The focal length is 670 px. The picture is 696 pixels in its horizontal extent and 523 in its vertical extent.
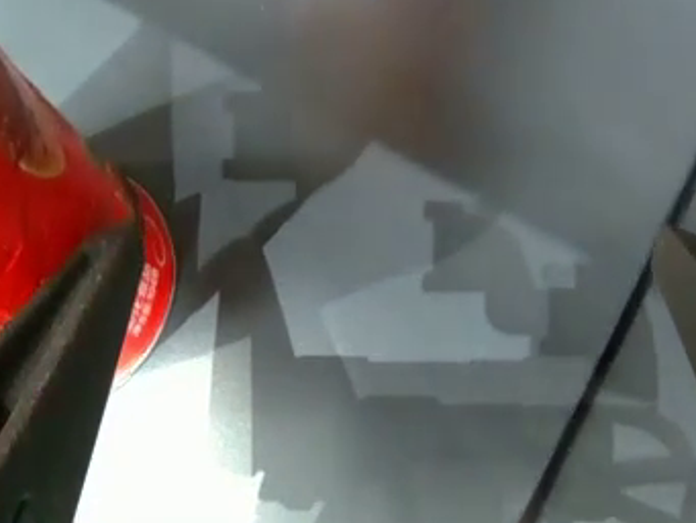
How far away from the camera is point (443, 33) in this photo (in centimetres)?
21.6

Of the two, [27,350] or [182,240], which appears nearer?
[27,350]

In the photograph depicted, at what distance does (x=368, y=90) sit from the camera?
21.1 centimetres

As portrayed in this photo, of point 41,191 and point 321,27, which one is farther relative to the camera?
point 321,27

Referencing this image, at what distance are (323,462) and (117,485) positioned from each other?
5.7cm

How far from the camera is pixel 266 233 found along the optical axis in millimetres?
200

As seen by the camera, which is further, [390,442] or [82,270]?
[390,442]

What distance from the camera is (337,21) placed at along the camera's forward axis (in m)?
0.218

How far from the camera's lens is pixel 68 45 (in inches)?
8.57

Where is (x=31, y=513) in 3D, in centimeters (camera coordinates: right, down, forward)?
(-3.7, 3.0, 7.9)

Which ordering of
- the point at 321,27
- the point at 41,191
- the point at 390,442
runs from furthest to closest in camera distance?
the point at 321,27 → the point at 390,442 → the point at 41,191

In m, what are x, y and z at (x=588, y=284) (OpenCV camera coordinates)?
(0.070, 0.007, 0.194)

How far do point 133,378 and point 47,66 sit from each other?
10.5 cm

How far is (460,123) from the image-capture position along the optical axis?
0.208m

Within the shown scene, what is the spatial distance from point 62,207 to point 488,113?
5.29 inches

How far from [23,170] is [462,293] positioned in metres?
0.123

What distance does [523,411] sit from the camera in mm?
185

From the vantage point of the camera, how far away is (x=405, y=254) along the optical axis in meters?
0.197

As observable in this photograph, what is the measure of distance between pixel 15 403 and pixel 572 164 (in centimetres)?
16.9

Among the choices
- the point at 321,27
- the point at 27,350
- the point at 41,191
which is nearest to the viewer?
the point at 27,350

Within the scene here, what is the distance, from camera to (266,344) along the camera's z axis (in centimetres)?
19.1

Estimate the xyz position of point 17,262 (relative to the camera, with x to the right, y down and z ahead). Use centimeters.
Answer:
(-5.3, 0.0, 10.8)

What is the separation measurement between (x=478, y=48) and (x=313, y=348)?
0.358ft
